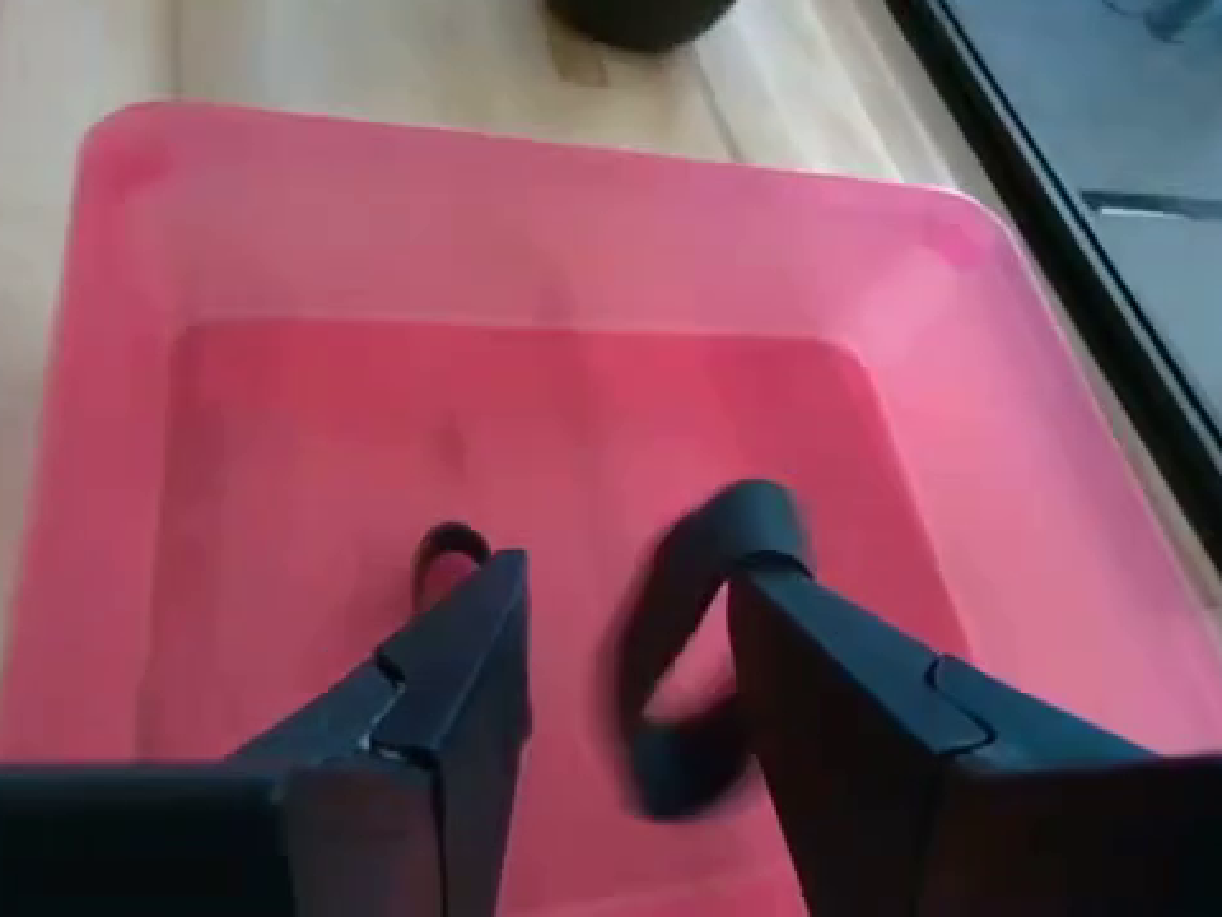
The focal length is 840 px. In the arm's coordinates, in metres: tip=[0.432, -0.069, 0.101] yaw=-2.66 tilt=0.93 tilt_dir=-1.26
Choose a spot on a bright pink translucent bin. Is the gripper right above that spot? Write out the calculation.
Bright pink translucent bin: at (411, 329)
Where the gripper would land: (507, 766)
Error right in the image ~ -0.036 m
Error up in the image ~ 0.125 m
Image right, in the arm's axes = (cos(yaw), sin(yaw)) = (cos(-2.66), sin(-2.66)) = (-0.886, -0.463)
Image up, in the arm's axes = (-sin(yaw), cos(yaw)) = (0.463, -0.886)
Move = error right * image right + error up * image up = -0.036 * (-0.886, -0.463) + 0.125 * (0.463, -0.886) = (0.090, -0.094) m
New position = tip + move = (0.432, -0.069) + (0.090, -0.094) = (0.522, -0.163) m
Distance to move = sqrt(0.090**2 + (-0.094)**2) = 0.130 m
Lined up (within 0.02 m)? 0.130 >= 0.02, so no
